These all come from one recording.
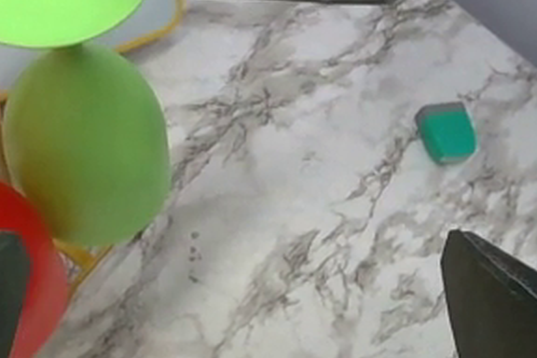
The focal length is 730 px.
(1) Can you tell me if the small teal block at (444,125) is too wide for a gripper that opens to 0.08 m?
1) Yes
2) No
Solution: 2)
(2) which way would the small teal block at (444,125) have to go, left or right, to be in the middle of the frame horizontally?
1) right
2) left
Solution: 2)
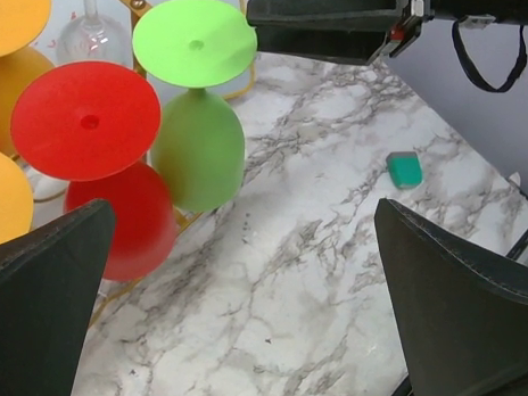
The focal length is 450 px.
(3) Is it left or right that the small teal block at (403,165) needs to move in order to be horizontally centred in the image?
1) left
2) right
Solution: 1)
